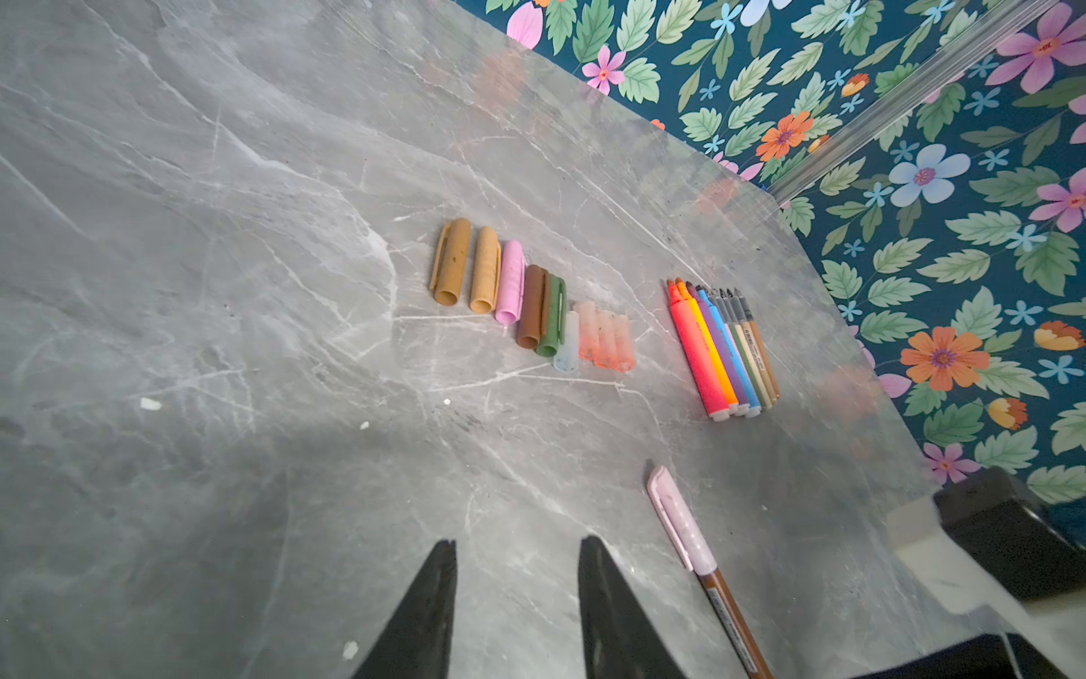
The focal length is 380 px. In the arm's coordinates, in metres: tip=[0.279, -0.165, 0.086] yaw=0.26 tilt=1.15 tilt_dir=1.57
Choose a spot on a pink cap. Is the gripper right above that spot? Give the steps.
Pink cap: at (673, 510)
Spot straight below the gripper: (418, 589)
Gap right in the image: about 0.145 m
Gap up in the image: about 0.041 m
Image right, in the arm's axes = (cos(yaw), sin(yaw)) = (cos(0.26), sin(0.26)) = (0.966, 0.257)
Image up, in the arm's axes = (-sin(yaw), cos(yaw)) = (-0.257, 0.966)
Move = gap right * image right + gap up * image up = 0.145 * (0.966, 0.257) + 0.041 * (-0.257, 0.966) = (0.130, 0.077) m
Target = tip + move = (0.279, -0.165) + (0.130, 0.077) = (0.409, -0.088) m
Length of the move = sqrt(0.130^2 + 0.077^2) = 0.151 m
Lined up (within 0.02 m)? 0.151 >= 0.02, so no
